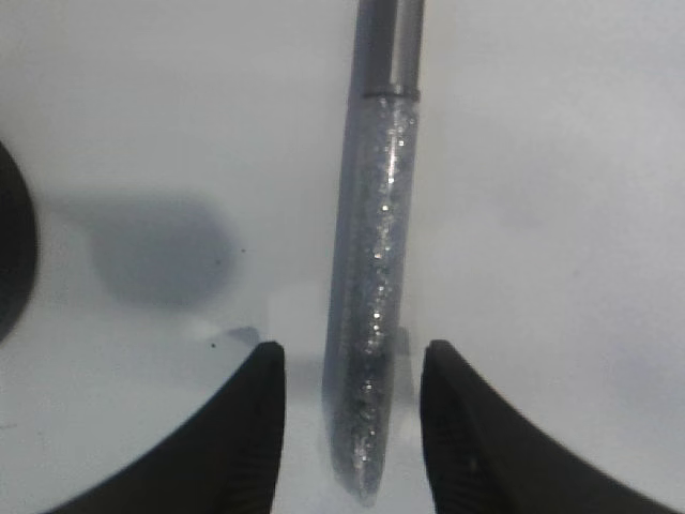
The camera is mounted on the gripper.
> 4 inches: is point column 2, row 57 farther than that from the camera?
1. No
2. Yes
2. Yes
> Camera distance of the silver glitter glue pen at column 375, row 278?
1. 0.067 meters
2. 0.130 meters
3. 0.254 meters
2. 0.130 meters
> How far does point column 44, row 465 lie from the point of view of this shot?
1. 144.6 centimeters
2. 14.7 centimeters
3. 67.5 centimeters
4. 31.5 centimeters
2. 14.7 centimeters
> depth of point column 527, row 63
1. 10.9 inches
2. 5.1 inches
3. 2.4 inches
2. 5.1 inches
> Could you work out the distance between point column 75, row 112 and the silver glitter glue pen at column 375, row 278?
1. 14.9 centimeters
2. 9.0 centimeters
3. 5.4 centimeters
2. 9.0 centimeters
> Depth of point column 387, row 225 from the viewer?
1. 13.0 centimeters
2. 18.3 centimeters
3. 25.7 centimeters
1. 13.0 centimeters
